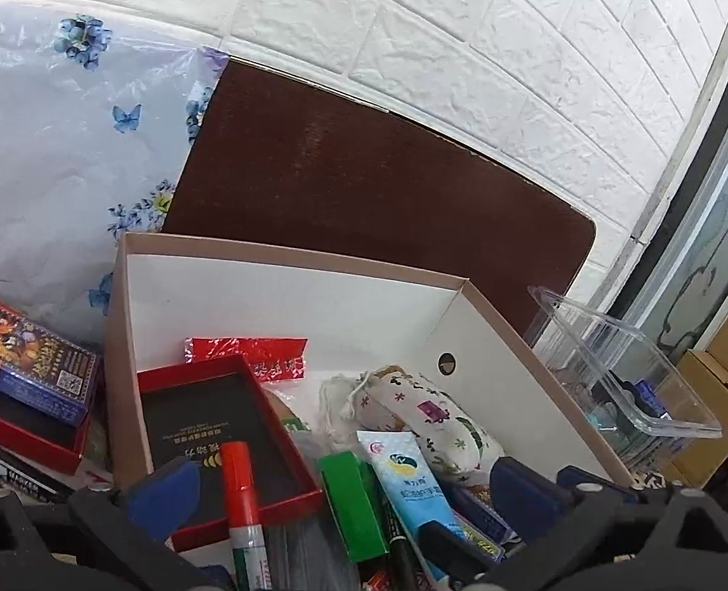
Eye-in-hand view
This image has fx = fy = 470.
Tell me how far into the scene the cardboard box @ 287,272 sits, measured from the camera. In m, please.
0.336 m.

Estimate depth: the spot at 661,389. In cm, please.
60.7 cm.

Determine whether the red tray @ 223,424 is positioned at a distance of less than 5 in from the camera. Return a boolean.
False

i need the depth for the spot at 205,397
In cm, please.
30.4 cm.

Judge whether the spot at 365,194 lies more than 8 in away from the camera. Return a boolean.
True

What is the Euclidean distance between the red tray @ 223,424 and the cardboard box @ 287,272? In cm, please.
11.7 cm.

